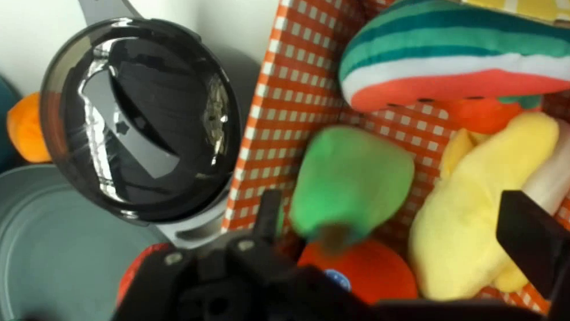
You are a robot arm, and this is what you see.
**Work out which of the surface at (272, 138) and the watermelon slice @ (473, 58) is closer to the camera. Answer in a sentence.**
The nearer to the camera, of the surface at (272, 138) and the watermelon slice @ (473, 58), is the watermelon slice @ (473, 58).

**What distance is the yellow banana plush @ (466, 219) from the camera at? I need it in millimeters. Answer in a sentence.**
The range from the camera to the yellow banana plush @ (466, 219) is 214 millimeters.

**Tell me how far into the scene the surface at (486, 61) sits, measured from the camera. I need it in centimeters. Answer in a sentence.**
Looking through the camera, the surface at (486, 61) is about 14.7 centimeters away.

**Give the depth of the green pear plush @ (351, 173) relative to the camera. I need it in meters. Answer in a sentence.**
The green pear plush @ (351, 173) sits 0.221 meters from the camera.

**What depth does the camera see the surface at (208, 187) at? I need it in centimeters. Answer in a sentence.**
The estimated depth of the surface at (208, 187) from the camera is 23.5 centimeters.

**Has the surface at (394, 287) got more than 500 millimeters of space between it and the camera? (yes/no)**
No

